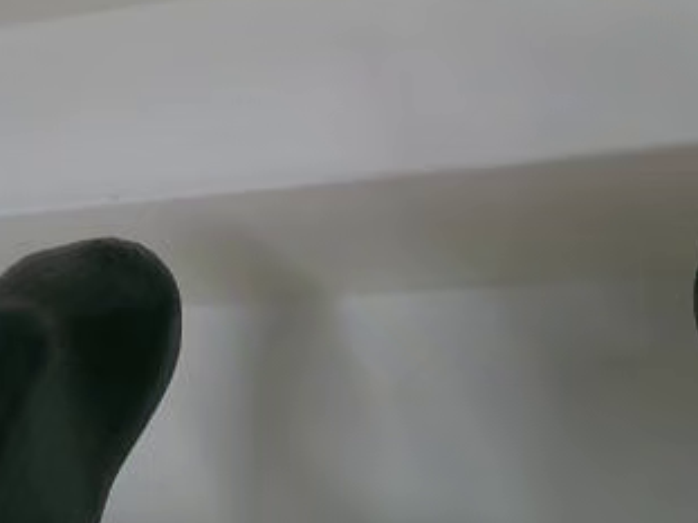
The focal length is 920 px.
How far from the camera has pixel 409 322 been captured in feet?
0.455

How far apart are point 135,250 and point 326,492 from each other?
1.89 inches

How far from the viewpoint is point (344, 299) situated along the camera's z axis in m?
0.142

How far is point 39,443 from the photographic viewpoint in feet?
0.229

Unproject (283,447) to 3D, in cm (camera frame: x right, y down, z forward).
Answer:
(-0.9, 2.7, 13.1)

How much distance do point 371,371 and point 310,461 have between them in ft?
0.055

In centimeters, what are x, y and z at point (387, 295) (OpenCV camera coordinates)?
(0.6, 0.5, 14.1)

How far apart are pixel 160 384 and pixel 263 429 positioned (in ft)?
0.093

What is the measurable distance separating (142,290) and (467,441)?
0.176ft

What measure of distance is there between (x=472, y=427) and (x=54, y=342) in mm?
66

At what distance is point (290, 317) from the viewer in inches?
5.53

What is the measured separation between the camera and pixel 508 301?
131 mm

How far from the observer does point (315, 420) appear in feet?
0.431

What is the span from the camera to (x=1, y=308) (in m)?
0.072

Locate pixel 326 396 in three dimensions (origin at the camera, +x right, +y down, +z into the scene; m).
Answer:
(-0.003, 0.020, 0.134)

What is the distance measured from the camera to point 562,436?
0.387ft

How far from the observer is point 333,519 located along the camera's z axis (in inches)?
4.92
